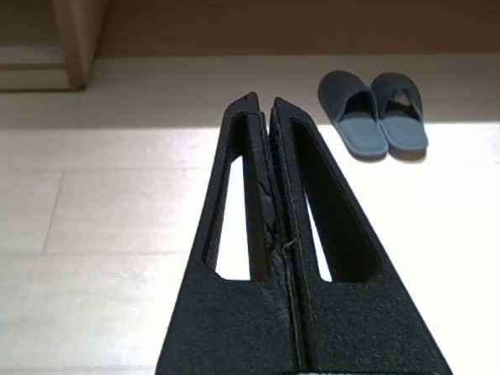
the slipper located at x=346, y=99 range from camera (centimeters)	111.9
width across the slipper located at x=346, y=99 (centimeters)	9.8
